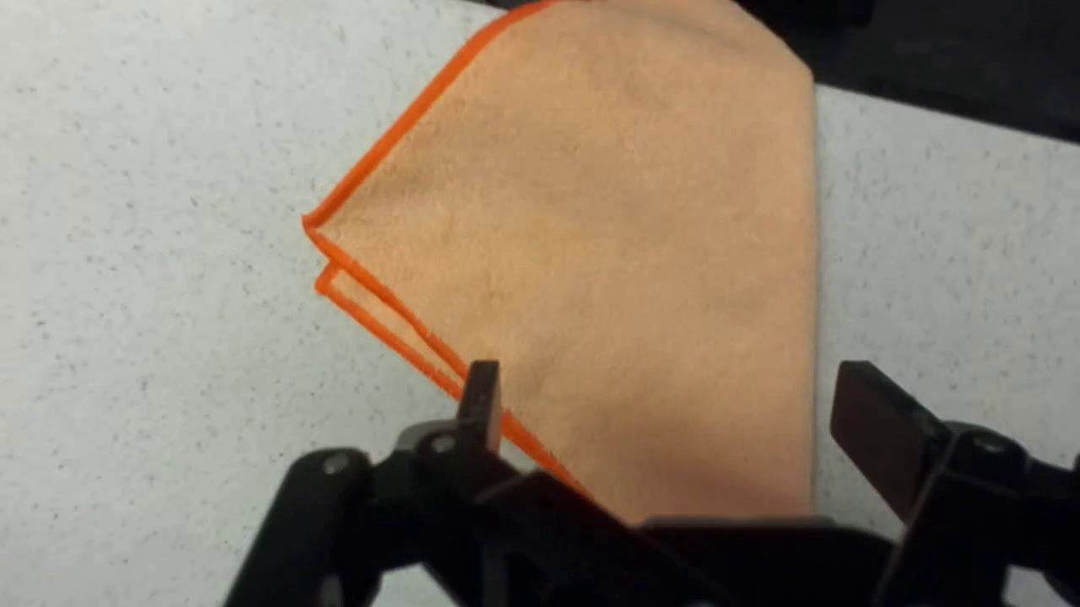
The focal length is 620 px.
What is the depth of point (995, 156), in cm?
22.9
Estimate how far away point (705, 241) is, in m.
0.238
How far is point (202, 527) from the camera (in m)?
0.268
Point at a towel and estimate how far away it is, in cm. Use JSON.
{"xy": [564, 230], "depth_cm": 24.0}
